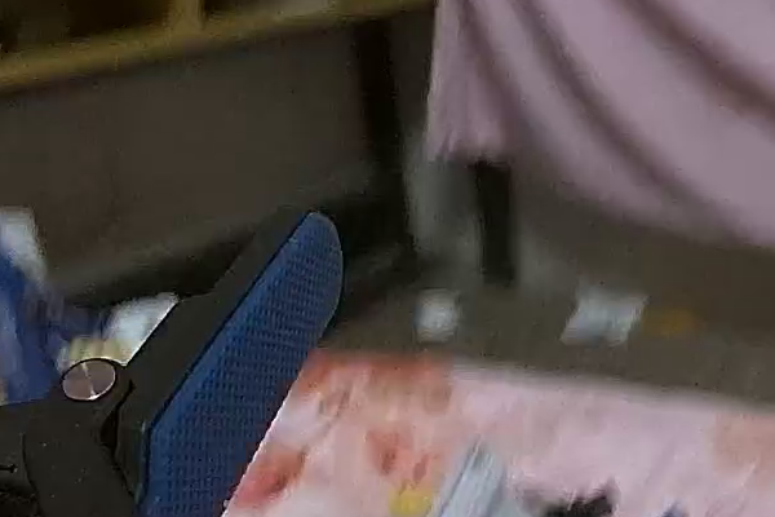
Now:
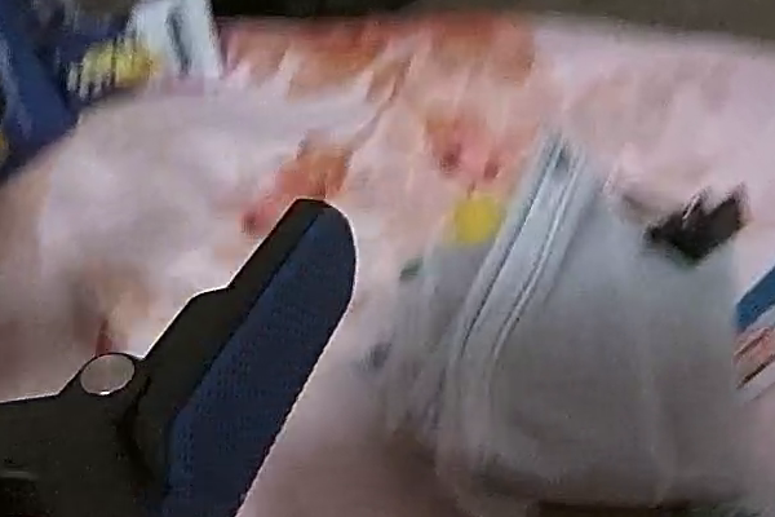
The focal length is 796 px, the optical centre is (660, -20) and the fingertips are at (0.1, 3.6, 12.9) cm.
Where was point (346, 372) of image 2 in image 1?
out of view
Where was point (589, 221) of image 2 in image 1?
[498, 500]
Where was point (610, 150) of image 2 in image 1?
[511, 459]
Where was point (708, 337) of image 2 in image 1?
out of view
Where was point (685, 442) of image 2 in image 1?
out of view
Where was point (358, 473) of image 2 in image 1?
out of view
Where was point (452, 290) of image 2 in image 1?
out of view
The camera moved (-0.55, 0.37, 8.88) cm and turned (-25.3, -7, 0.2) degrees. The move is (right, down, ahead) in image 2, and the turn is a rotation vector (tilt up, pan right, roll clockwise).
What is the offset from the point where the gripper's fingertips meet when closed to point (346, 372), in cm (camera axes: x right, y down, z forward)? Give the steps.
Match in image 1: out of view, so can't triangulate
Depth ≈ 16.9 cm
Right of the camera ≈ -7.8 cm
Down from the camera ≈ 9.8 cm
Offset = (right, down, depth) - fingertips = (-7.8, 9.8, 16.9) - (0.1, 3.6, 12.9) = (-7.9, 6.2, 4.0) cm
Between the fingers? no
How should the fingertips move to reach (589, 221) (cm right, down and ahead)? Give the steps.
Match in image 1: (498, 500)
Lens distortion: too large to triangulate
Depth ≈ 17.8 cm
Right of the camera ≈ -1.6 cm
Down from the camera ≈ 5.6 cm
Offset = (right, down, depth) - fingertips = (-1.6, 5.6, 17.8) - (0.1, 3.6, 12.9) = (-1.7, 2.0, 4.9) cm
Between the fingers? no
